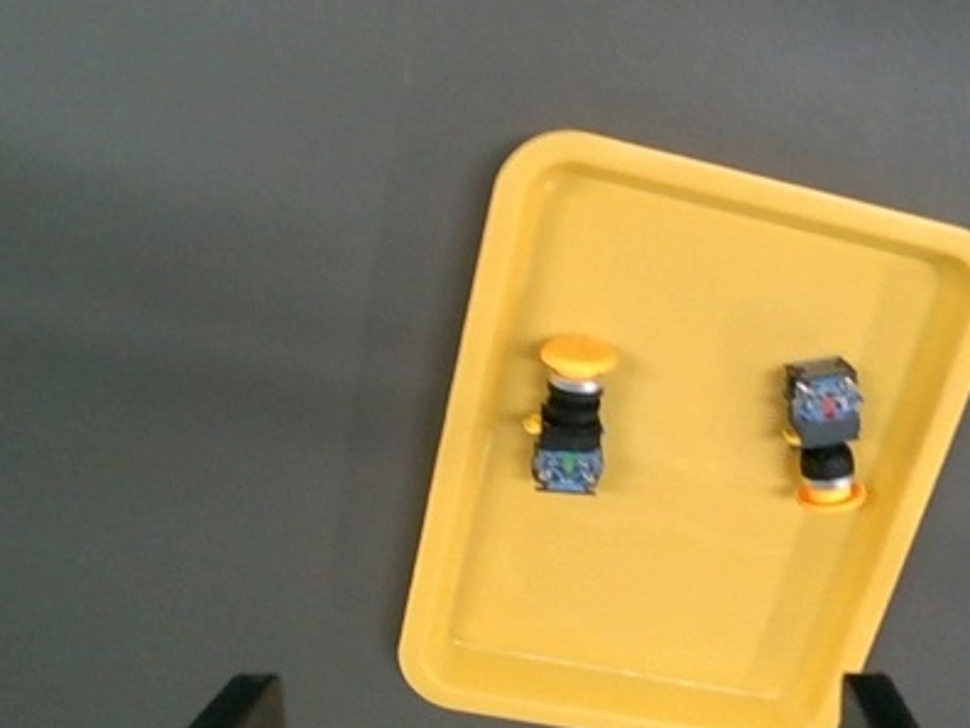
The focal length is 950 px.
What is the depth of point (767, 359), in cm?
51.5
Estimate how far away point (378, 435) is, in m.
0.518
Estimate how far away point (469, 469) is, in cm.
50.4
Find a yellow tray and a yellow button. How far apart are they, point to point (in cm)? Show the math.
Yellow tray: pixel (684, 609), depth ≈ 56.4 cm
Yellow button: pixel (576, 356), depth ≈ 48.2 cm
Offset across the image ≈ 16.1 cm
Depth offset = 56.4 - 48.2 = 8.2 cm
Straight-line distance = √(offset across the image² + depth offset²) = √(16.1² + 8.2²) = 18.1 cm
